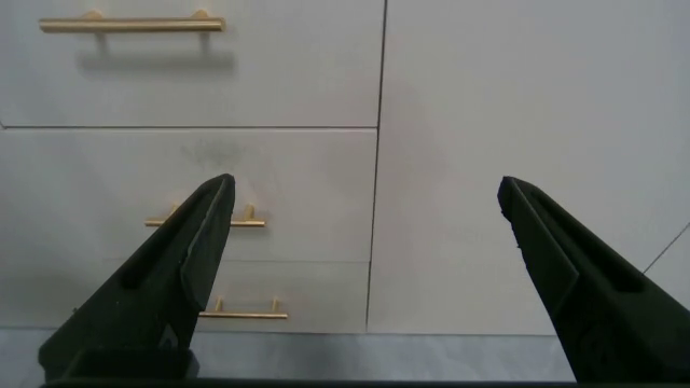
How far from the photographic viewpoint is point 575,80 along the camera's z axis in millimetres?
316

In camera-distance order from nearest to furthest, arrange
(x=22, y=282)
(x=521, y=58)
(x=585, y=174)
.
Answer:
(x=521, y=58), (x=585, y=174), (x=22, y=282)

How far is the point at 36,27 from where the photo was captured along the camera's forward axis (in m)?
0.29

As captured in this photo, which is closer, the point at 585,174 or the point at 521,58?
the point at 521,58

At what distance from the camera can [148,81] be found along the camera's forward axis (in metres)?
0.32

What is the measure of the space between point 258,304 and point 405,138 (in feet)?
1.33

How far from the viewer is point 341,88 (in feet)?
1.07

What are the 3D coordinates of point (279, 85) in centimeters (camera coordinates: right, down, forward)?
(-5.9, -10.0, 32.4)

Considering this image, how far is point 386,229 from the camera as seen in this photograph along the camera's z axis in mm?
469

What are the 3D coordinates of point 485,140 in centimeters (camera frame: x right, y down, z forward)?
(15.1, -5.6, 37.1)

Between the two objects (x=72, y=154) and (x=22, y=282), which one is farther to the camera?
(x=22, y=282)

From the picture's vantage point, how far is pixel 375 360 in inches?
28.13

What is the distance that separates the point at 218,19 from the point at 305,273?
1.233 feet

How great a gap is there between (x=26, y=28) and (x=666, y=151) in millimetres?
632

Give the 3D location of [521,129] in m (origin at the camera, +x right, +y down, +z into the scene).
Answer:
(0.184, -0.066, 0.360)

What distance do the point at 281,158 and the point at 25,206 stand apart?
0.34 m

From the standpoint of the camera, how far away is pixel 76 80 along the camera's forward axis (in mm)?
319

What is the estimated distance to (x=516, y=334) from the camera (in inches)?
28.76

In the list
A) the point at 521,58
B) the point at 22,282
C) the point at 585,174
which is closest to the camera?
the point at 521,58

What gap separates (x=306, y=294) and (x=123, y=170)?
1.088 ft

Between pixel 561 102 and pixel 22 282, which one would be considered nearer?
pixel 561 102

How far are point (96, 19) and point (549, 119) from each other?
406mm

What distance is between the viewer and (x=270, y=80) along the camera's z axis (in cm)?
32.0
